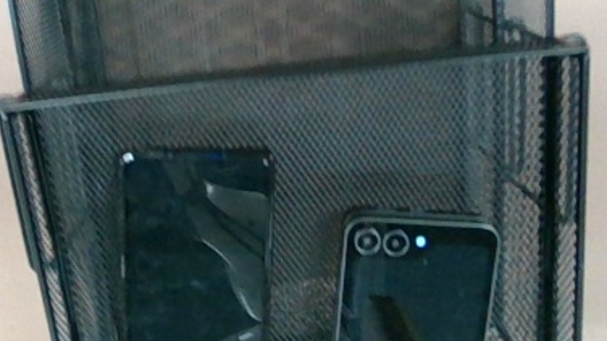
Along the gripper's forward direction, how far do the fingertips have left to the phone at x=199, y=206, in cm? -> About 13 centimeters.
